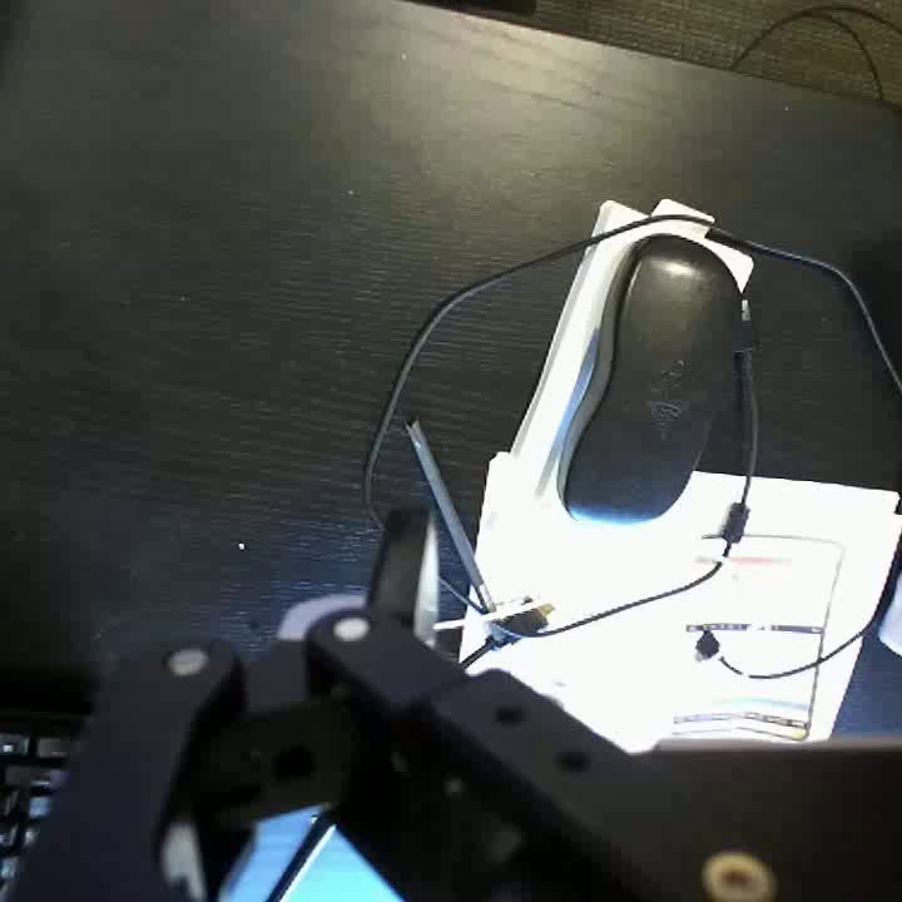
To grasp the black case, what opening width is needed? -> 7.3 centimetres
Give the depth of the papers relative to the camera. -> 61.9 centimetres
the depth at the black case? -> 49.6 centimetres
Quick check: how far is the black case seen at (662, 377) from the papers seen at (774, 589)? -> 20.4 centimetres
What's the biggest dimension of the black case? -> 15.7 centimetres
